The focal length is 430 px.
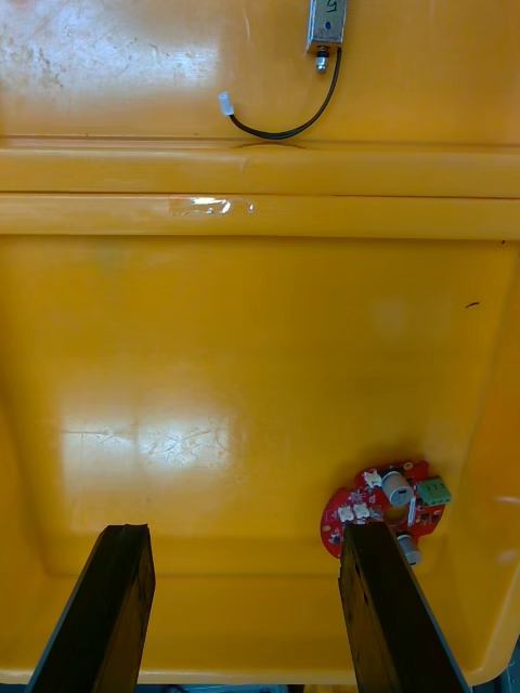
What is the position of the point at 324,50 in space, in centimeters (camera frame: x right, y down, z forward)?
(3.3, -12.6, 18.6)

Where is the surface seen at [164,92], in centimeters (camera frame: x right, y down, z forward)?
(-4.0, -11.5, 19.9)

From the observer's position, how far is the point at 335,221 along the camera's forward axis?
0.525 ft

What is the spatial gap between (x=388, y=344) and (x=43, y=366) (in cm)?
20.6

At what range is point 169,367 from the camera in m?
0.256

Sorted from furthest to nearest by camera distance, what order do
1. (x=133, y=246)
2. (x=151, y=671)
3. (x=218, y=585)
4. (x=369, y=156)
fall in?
(x=218, y=585)
(x=151, y=671)
(x=133, y=246)
(x=369, y=156)

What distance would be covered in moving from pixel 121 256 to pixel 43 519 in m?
0.208

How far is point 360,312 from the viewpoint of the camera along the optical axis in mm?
242

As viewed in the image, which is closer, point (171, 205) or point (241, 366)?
point (171, 205)

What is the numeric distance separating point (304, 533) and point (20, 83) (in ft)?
1.055

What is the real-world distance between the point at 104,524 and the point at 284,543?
0.132 m

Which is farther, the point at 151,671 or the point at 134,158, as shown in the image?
the point at 151,671

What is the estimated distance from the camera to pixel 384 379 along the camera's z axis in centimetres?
25.9

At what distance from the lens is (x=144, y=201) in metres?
0.157

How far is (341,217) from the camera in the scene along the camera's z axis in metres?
0.159

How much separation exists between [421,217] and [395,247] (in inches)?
2.77

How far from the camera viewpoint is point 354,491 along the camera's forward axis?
0.279 metres

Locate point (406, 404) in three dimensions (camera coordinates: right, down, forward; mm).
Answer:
(98, 43, 266)

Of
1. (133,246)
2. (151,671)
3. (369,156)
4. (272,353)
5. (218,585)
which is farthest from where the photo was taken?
(218,585)

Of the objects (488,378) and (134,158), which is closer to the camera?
(134,158)

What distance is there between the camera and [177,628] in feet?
0.978

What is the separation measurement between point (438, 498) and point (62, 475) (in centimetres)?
25.3

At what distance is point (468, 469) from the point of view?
0.920 ft
